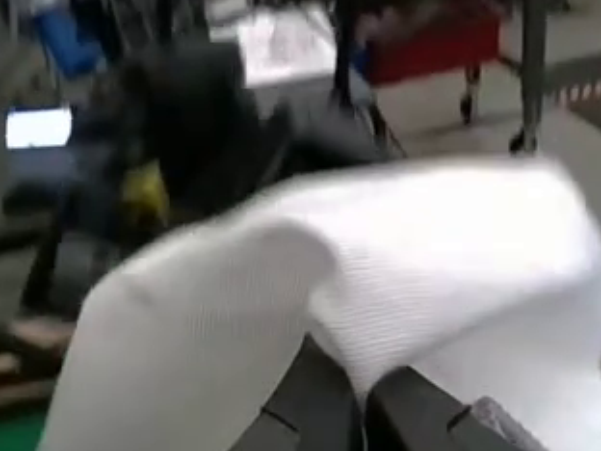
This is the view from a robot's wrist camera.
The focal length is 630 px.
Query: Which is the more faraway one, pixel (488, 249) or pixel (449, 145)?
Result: Pixel (449, 145)
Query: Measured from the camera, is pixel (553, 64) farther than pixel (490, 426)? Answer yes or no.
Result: Yes
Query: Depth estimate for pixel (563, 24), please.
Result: 438.4 centimeters
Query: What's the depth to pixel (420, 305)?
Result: 10.3 centimeters
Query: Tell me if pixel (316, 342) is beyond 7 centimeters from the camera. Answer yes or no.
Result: Yes
